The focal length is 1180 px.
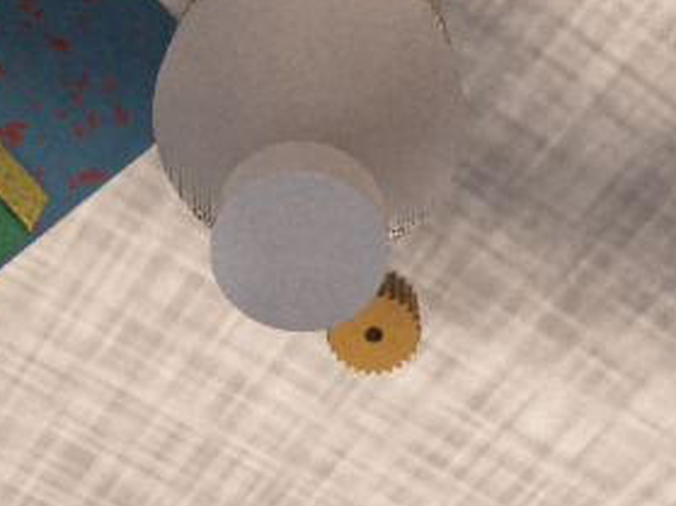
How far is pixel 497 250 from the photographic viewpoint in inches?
16.62

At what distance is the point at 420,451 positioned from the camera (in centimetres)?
46.1

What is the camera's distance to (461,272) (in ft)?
1.398

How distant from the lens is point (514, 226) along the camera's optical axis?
1.371 ft

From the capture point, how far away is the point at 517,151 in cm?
40.5

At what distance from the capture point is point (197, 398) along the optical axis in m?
0.451

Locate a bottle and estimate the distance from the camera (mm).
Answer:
(311, 90), 217 mm

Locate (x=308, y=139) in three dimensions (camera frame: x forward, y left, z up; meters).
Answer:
(0.208, 0.005, 0.020)

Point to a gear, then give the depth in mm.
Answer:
[379, 330], 422 mm

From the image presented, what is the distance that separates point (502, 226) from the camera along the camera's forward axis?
0.418 metres

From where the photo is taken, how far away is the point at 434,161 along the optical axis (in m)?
0.240
